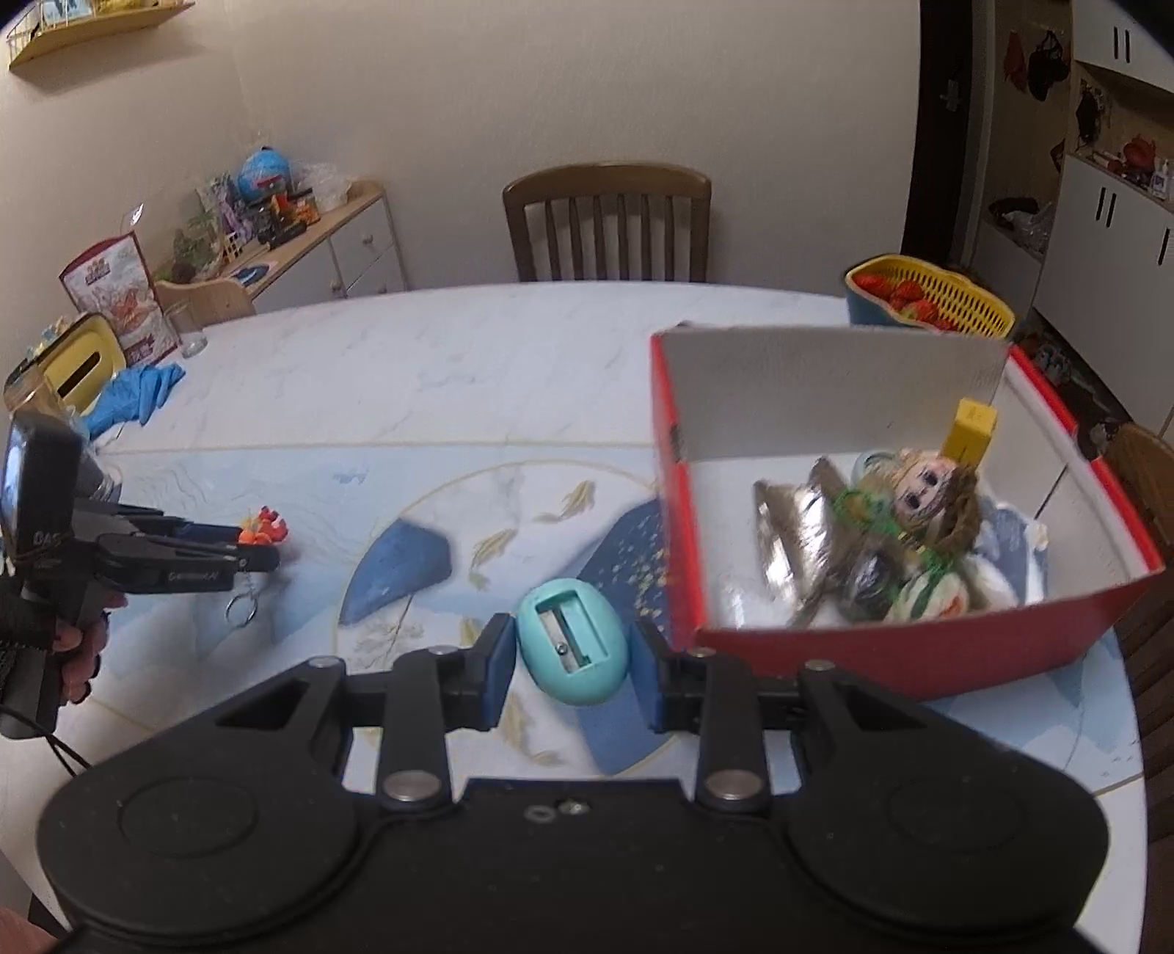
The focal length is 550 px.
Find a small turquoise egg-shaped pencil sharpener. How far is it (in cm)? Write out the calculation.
Location: (572, 637)
Endpoints: (544, 584), (602, 700)
Size in pixels = sqrt((602 - 544)^2 + (700 - 584)^2) = 130 px
Physical size ≈ 3.4 cm
Depth = focal length * physical size / size in pixels = 550 * 3.4 / 130 = 14.4 cm
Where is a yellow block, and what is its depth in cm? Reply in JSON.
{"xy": [968, 442], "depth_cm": 30.4}
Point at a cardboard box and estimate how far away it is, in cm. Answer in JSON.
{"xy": [748, 405], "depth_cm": 36.2}
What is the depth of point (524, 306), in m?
0.61
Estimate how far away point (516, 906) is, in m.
0.04
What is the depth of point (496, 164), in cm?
109.9
